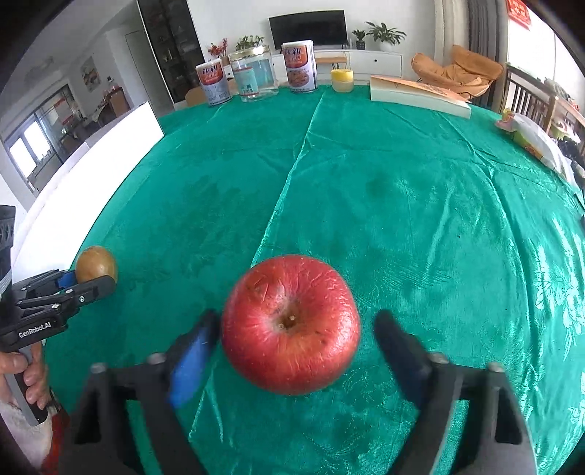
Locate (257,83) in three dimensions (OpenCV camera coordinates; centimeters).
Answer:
(-8.1, -35.0, 37.0)

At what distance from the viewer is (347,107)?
315mm

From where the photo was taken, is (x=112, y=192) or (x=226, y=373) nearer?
(x=226, y=373)

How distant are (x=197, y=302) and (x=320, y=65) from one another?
2.758 metres

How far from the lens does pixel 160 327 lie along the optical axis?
0.481ft

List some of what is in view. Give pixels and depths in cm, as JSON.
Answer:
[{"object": "apple", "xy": [291, 323], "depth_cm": 8.8}]

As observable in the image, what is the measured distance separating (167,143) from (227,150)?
0.639 feet

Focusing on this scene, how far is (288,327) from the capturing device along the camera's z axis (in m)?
0.087

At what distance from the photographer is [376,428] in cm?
9.2

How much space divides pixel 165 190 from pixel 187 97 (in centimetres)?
301.8

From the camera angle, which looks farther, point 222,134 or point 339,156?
point 222,134

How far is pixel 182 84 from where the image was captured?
229.1cm

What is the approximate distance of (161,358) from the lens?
65mm

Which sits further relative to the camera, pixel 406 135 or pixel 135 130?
pixel 135 130

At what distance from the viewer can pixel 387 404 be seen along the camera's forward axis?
0.099 metres

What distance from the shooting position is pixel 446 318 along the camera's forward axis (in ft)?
0.395

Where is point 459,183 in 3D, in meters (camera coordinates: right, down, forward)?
(0.174, -0.073, 0.186)

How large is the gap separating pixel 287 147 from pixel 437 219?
19.0 centimetres
